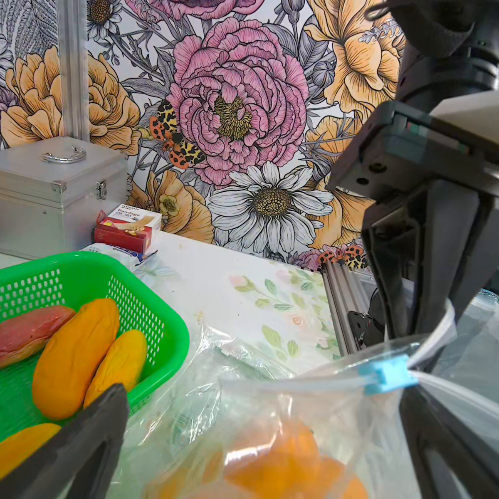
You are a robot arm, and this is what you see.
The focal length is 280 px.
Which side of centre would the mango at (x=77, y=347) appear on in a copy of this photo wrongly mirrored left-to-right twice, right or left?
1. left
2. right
1. left
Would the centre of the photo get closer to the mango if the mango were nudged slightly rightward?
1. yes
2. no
1. yes
